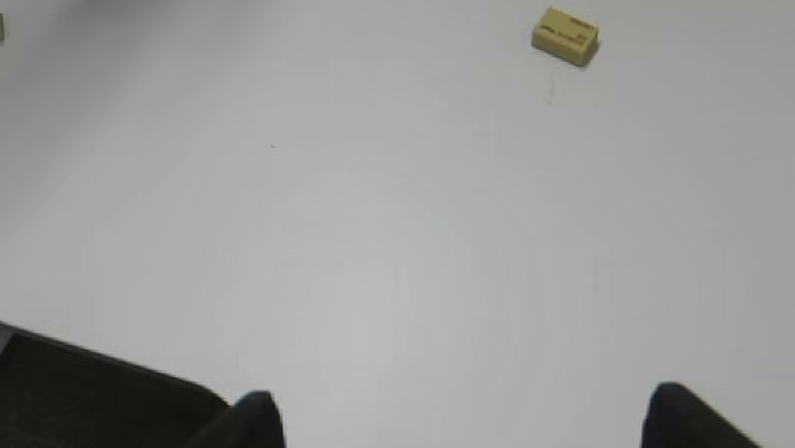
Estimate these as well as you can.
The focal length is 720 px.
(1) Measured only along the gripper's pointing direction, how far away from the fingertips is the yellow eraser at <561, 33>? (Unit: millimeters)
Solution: 318mm
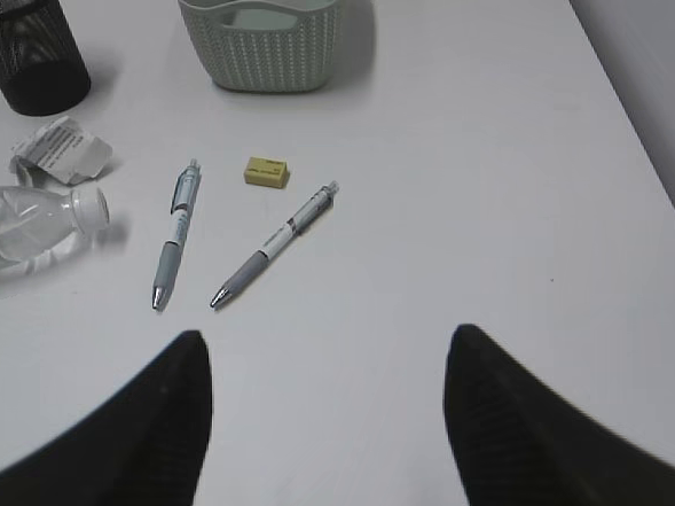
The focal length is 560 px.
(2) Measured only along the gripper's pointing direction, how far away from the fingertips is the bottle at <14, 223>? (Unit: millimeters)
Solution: 268mm
